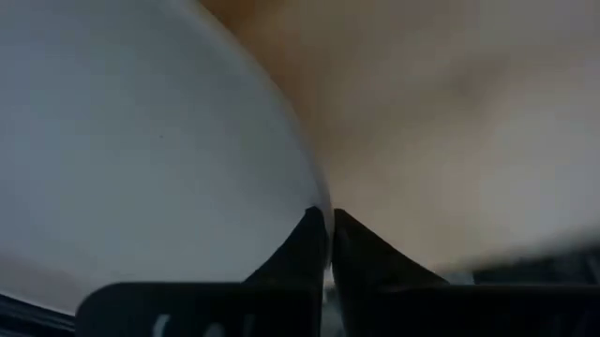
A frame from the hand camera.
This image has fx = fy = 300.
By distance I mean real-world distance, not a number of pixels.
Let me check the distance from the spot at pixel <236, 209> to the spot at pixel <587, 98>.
roughly 13.7 cm
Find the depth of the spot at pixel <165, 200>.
roughly 13.3 cm
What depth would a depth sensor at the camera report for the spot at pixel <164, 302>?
roughly 3.4 cm
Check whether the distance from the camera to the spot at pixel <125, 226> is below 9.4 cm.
no
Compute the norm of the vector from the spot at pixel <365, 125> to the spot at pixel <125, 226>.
roughly 12.2 cm
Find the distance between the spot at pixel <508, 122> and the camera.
roughly 11.2 cm
